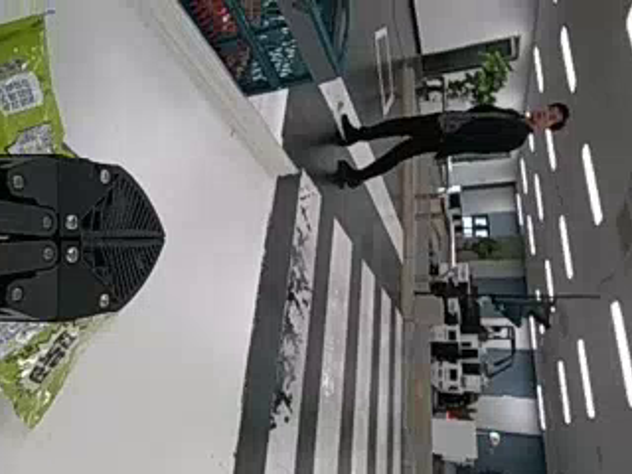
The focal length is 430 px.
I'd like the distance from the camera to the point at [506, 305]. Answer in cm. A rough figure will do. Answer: 618
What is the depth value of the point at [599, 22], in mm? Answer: 5754
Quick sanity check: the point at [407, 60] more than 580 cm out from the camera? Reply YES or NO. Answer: YES
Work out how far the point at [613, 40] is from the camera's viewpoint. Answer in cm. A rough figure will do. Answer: 526
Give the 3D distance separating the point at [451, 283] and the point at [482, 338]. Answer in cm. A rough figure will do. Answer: 239
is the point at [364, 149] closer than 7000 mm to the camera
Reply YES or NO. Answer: YES
